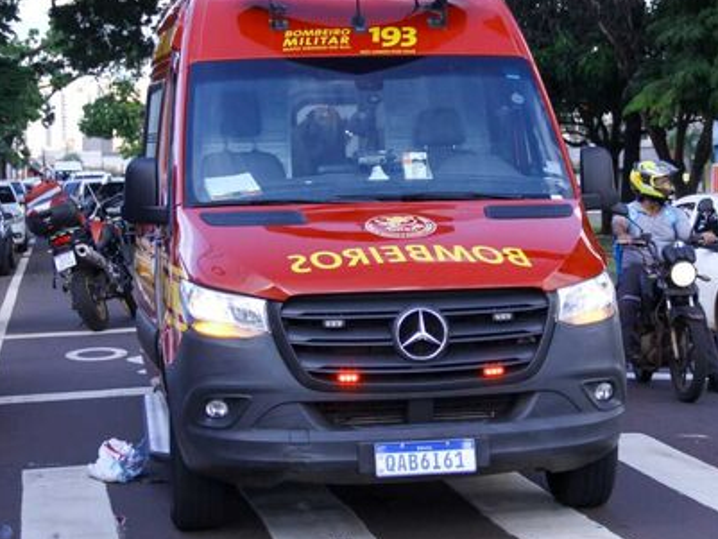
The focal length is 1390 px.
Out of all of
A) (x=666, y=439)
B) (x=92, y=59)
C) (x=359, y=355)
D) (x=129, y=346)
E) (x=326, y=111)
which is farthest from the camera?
(x=92, y=59)

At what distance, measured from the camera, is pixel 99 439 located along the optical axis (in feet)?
31.5

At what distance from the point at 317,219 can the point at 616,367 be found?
159 cm

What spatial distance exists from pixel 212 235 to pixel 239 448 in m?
1.02

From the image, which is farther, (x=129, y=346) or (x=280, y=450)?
(x=129, y=346)

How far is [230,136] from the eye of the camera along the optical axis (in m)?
7.20

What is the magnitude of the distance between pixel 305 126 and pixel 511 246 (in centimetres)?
140

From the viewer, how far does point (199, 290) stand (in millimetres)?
6304

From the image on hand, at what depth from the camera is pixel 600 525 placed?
6.94 m

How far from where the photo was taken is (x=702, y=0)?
84.7 feet

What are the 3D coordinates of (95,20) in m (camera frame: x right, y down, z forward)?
(-6.98, -6.61, 37.09)

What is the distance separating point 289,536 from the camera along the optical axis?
6841mm

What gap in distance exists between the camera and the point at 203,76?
7344mm

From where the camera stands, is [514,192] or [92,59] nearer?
[514,192]

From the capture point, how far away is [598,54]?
32436 mm

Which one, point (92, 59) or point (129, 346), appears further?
point (92, 59)

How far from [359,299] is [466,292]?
0.49m

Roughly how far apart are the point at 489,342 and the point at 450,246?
0.49m

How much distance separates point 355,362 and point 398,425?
373 mm

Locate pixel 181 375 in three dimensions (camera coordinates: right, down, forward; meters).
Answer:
(-0.81, 0.48, 6.38)

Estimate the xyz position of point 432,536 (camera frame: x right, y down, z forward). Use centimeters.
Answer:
(36, 130, 680)

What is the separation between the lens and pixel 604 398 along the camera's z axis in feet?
21.3

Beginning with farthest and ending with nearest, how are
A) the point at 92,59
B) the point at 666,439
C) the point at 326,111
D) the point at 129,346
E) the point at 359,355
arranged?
the point at 92,59 > the point at 129,346 > the point at 666,439 > the point at 326,111 > the point at 359,355
